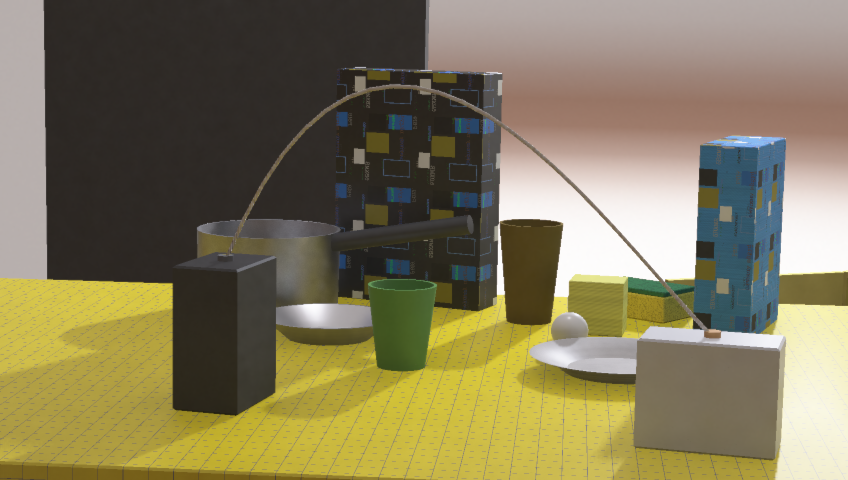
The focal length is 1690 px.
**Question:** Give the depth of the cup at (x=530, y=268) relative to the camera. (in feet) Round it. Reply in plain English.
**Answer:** 6 feet.

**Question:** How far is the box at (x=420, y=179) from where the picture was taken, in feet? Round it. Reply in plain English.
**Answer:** About 7 feet.

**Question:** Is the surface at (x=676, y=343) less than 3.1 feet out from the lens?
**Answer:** nope

